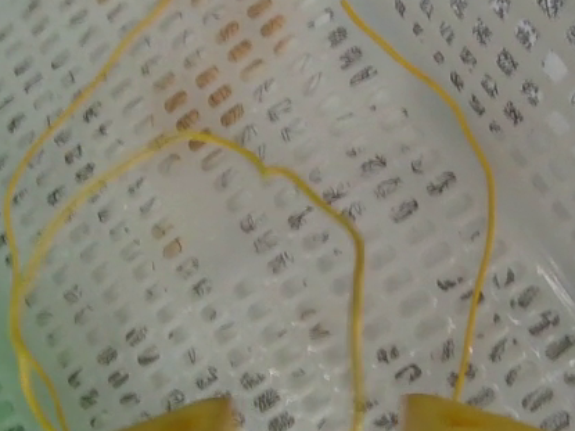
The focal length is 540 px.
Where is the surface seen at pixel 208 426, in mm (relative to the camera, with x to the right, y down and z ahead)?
(-12, 31, 80)

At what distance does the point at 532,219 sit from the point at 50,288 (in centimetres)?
18.6

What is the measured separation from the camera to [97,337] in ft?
0.711

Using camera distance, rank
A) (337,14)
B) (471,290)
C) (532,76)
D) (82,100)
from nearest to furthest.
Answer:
1. (532,76)
2. (471,290)
3. (337,14)
4. (82,100)

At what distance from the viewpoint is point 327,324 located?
7.61 inches

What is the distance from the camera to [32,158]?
0.756 ft

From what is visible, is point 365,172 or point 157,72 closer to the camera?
point 365,172

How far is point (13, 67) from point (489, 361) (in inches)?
8.83

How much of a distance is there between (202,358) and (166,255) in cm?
4.1

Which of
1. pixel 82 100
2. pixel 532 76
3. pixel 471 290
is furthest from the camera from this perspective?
pixel 82 100

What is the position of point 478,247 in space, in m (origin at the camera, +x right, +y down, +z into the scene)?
(0.065, 0.011, 0.181)

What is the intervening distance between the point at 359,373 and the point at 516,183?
0.275 ft

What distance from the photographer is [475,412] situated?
8.2cm

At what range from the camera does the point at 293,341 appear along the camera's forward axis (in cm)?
19.6

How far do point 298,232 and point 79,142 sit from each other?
0.100 m

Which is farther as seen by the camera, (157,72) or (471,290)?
(157,72)

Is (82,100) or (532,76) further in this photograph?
(82,100)

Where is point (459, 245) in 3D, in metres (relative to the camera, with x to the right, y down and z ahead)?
(0.059, 0.010, 0.183)

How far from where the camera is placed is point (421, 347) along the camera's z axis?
184 mm

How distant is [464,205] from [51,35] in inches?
7.19

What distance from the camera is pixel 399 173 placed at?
190 mm

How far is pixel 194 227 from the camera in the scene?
0.209m

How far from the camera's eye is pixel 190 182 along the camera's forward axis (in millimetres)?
211
